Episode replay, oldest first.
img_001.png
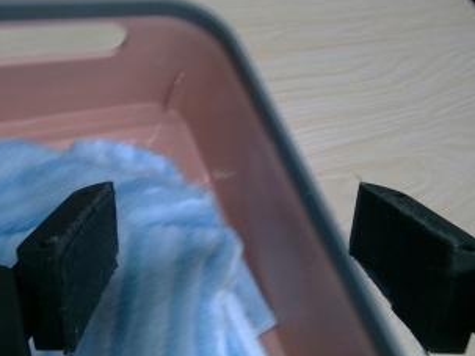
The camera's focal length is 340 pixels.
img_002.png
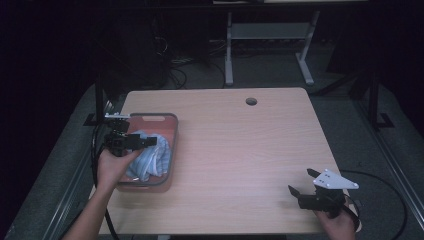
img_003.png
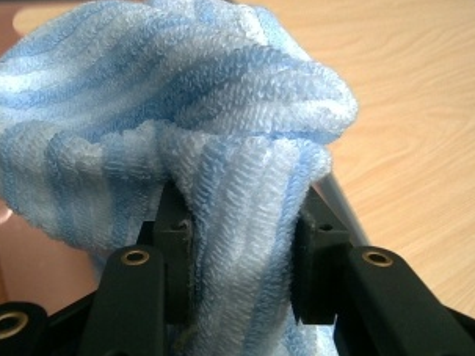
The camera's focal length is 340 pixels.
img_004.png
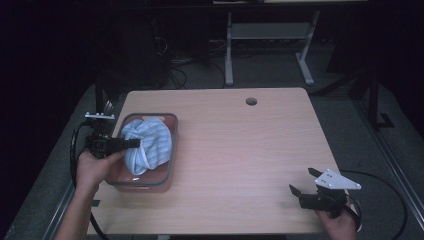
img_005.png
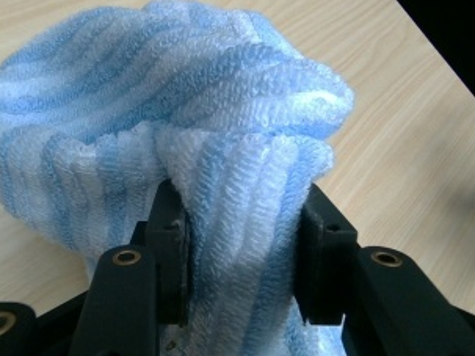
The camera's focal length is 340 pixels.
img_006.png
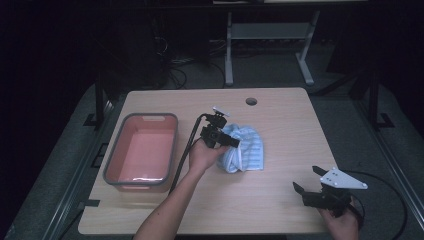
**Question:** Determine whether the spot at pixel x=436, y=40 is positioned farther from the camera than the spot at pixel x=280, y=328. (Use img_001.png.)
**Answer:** Yes

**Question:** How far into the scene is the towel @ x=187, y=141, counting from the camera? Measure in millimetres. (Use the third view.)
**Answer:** Maybe 84 mm.

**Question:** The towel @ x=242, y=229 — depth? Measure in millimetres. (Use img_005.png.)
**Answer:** It's roughly 79 mm from the lens.

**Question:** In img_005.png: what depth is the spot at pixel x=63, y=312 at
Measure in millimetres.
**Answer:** I'd estimate 62 mm.

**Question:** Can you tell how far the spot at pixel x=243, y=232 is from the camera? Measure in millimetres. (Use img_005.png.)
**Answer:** Around 80 mm.

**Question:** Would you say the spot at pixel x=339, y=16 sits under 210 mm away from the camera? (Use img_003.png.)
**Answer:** No

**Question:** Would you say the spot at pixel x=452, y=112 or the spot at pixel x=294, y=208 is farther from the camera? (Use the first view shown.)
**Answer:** That's the spot at pixel x=452, y=112.

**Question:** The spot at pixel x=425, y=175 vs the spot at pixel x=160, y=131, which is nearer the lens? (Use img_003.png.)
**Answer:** The spot at pixel x=160, y=131 is closest.

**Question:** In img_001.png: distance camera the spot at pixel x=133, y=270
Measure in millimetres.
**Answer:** It's about 154 mm away.

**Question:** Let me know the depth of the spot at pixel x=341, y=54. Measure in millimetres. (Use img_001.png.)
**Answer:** 392 mm or so.

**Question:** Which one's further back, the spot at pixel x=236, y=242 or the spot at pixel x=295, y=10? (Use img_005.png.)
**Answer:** That would be the spot at pixel x=295, y=10.

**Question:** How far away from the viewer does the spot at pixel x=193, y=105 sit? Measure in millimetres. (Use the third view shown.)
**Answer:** Looks like 90 mm.

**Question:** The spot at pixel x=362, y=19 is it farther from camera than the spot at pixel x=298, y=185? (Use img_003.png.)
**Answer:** Yes

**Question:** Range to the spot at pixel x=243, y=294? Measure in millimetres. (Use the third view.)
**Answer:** About 80 mm from the camera.

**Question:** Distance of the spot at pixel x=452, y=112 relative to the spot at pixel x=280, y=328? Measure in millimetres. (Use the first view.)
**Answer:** Around 345 mm.

